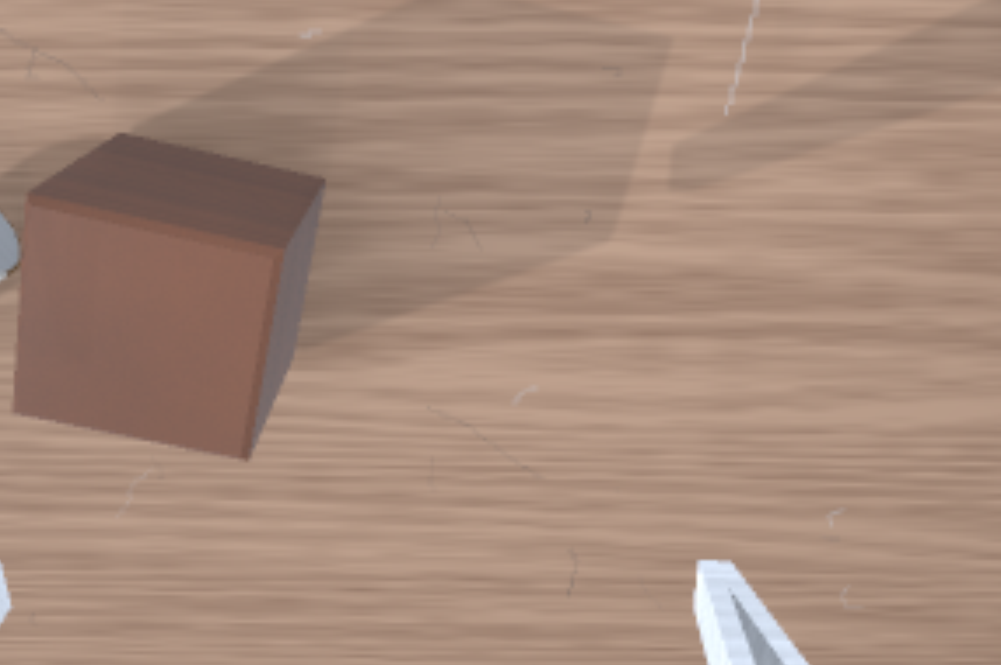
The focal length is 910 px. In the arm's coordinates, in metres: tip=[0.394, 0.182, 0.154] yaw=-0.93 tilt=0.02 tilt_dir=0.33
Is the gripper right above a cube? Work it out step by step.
Cube: pixel (162, 292)
Going straight down, the gripper lands at: (394, 363)
Error right in the image ≈ -0.031 m
Error up in the image ≈ 0.034 m
Image right, in the arm's axes = (cos(yaw), sin(yaw)) = (cos(-0.93), sin(-0.93)) = (0.598, -0.802)
Image up, in the arm's axes = (-sin(yaw), cos(yaw)) = (0.802, 0.598)
Move = error right × image right + error up × image up = -0.031 × (0.598, -0.802) + 0.034 × (0.802, 0.598) = (0.009, 0.045) m
New position = tip + move = (0.394, 0.182) + (0.009, 0.045) = (0.403, 0.227) m
Distance to move = √(0.009² + 0.045²) = 0.046 m
Lined up (within 0.02 m)? 0.046 ≥ 0.02, so no
